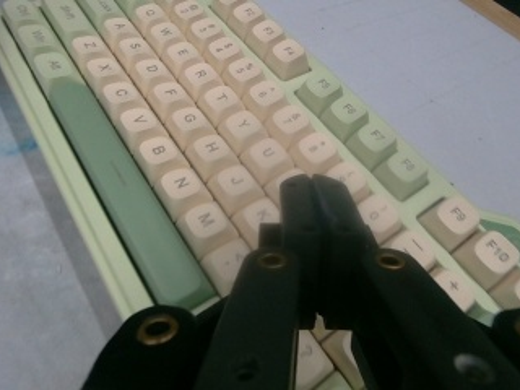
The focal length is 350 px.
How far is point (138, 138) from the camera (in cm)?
14.6
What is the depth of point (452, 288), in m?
0.124
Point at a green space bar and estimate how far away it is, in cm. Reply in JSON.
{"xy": [176, 281], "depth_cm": 11.6}
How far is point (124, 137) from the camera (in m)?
0.149
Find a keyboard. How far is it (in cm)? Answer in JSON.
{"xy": [186, 109], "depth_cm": 15.7}
